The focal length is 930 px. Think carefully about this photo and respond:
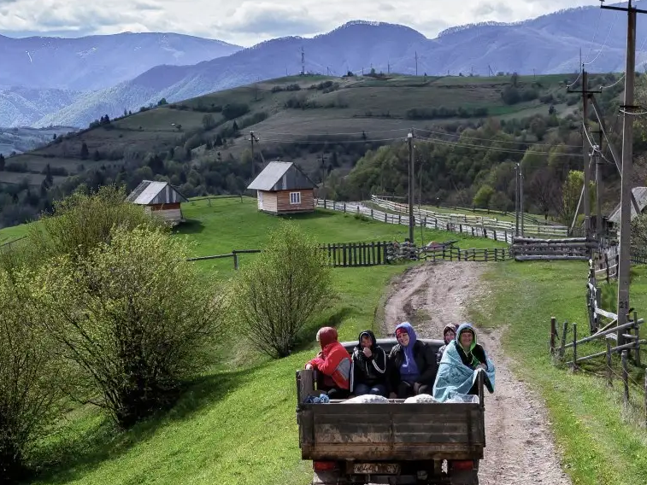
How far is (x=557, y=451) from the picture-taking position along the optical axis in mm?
20255

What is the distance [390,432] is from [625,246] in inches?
795

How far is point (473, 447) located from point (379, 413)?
145 centimetres

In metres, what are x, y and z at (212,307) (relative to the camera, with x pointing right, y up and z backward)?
(-5.27, -3.11, -44.24)

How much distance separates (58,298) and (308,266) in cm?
1252

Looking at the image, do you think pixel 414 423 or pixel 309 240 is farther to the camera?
pixel 309 240

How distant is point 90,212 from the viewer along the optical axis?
208ft

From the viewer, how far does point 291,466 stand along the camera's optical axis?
2051 centimetres

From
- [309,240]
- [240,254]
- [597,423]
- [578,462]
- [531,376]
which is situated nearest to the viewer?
[578,462]

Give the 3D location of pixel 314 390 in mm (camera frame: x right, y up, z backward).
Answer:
(-146, -2520, -15796)

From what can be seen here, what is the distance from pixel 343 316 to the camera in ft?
154

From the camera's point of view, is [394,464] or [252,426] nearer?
[394,464]

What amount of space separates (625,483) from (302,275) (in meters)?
31.4

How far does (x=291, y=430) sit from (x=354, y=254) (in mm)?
44531

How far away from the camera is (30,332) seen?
39.5 metres

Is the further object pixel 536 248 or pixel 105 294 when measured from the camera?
pixel 536 248

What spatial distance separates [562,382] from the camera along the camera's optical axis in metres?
29.2

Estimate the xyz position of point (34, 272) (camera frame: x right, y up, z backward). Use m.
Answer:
(-15.14, -1.60, -48.87)

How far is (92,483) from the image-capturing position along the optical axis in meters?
33.4

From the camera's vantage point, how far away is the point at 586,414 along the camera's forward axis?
2368cm

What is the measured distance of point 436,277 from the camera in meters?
58.0

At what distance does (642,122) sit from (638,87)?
6216mm

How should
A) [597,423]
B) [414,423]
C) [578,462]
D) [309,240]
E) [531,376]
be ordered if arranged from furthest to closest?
[309,240], [531,376], [597,423], [578,462], [414,423]
